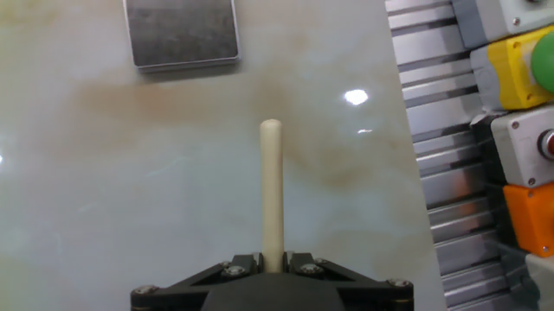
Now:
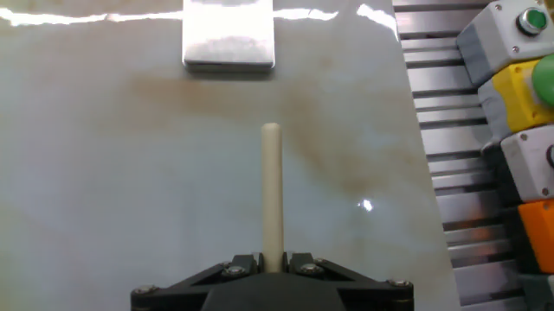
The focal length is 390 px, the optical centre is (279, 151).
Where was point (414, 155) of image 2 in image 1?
[399, 140]
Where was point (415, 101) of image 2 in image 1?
[400, 76]
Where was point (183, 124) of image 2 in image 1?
[149, 138]
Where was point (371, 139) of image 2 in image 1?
[354, 127]
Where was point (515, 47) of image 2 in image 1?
[516, 19]
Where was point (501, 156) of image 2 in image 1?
[490, 136]
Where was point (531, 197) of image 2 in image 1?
[517, 183]
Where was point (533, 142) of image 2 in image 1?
[524, 130]
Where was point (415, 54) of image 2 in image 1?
[401, 17]
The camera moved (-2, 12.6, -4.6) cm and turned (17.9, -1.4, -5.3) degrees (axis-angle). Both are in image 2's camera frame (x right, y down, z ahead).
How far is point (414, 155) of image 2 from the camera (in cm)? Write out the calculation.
Match in image 1: (399, 140)
Lens distortion: small
With the camera's turn undone = (399, 140) rotated by (-17.9, 1.4, 5.3) degrees = (410, 278)
Disparity in y = 278 - 155 = 123 px
Pixels from centre = 278 - 151 = 127 px
Depth = (focal length * move down - pixels from centre * move ahead) / disparity = (390 * 12.6 - 127 * (-4.6)) / 123 = (4914 - (-584.2)) / 123 = 5498.2 / 123 = 44.7 cm
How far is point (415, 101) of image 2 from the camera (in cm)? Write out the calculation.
Match in image 1: (400, 76)
Lens distortion: small
With the camera's turn undone = (400, 76) rotated by (-17.9, 1.4, 5.3) degrees = (411, 211)
Disparity in y = 211 - 101 = 110 px
Pixels from centre = 211 - 151 = 60 px
Depth = (focal length * move down - pixels from centre * move ahead) / disparity = (390 * 12.6 - 60 * (-4.6)) / 110 = (4914 - (-276)) / 110 = 5190 / 110 = 47.2 cm
